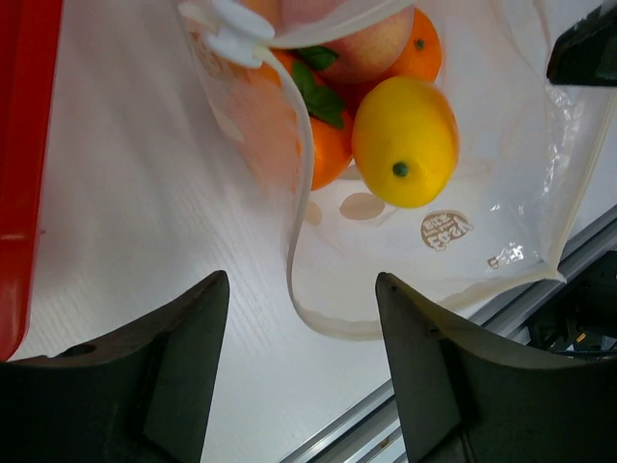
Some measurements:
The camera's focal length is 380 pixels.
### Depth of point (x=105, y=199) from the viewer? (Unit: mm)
Point (x=105, y=199) sits about 241 mm away.

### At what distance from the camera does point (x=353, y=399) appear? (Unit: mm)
It's roughly 342 mm from the lens.

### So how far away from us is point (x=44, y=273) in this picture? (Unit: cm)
About 22.9 cm.

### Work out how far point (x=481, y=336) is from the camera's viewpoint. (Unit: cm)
8.5 cm from the camera.

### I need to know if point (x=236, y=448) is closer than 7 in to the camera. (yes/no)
No.

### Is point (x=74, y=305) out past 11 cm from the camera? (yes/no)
Yes.

